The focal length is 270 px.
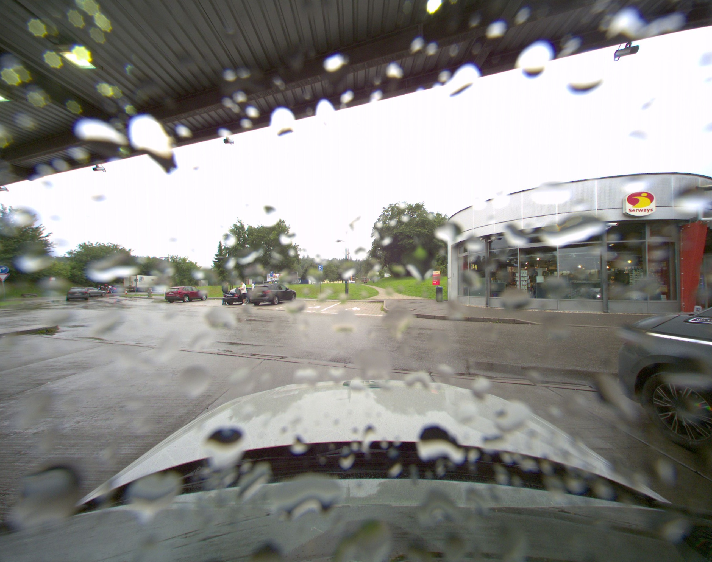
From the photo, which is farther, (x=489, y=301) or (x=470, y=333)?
(x=489, y=301)

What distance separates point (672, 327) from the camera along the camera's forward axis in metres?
2.50

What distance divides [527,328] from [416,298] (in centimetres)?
1099

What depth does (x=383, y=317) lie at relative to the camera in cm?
1163

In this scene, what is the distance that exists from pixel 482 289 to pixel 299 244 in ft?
151

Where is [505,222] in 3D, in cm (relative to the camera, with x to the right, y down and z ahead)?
(692, -272, 1279)

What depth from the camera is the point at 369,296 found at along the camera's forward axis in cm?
2350

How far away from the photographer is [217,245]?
156ft

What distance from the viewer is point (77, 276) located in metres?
51.7

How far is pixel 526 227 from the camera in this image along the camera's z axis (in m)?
12.1

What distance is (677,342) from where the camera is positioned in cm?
242

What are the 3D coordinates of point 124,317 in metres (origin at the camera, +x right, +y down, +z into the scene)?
(-11.62, 1.84, 13.05)

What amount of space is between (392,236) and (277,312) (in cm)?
2969

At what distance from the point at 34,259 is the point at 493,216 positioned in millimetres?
60788

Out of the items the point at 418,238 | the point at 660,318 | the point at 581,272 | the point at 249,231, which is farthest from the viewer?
the point at 249,231

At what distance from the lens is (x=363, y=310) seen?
14642 mm

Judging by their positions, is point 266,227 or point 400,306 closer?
point 400,306

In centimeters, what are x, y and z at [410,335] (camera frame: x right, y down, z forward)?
(139, 156, 745)

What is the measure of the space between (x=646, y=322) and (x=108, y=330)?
527 inches

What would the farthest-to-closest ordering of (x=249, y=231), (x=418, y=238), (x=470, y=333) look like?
(x=249, y=231) → (x=418, y=238) → (x=470, y=333)

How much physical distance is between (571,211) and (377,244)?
1364 inches

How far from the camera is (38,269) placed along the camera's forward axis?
41431 mm

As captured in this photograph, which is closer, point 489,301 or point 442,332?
point 442,332
